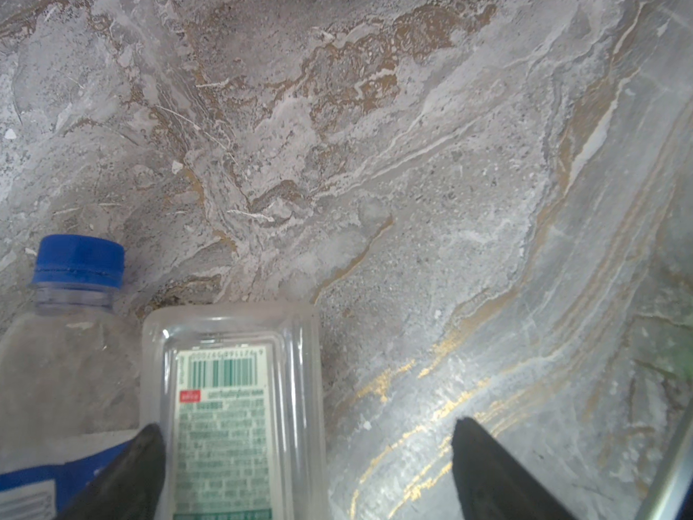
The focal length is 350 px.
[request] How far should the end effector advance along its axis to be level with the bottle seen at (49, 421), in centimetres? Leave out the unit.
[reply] 1.8
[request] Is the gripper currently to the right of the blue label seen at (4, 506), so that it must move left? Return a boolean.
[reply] True
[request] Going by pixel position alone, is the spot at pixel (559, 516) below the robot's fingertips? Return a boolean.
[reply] True
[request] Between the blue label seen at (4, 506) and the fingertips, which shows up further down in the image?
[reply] The blue label seen at (4, 506)
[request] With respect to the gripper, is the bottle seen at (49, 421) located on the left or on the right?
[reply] left
